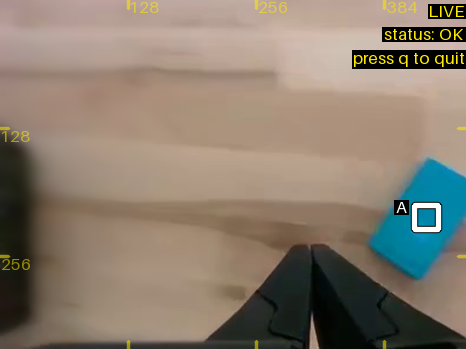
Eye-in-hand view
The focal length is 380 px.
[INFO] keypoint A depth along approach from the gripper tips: 10 cm
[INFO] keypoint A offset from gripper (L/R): 7 cm right
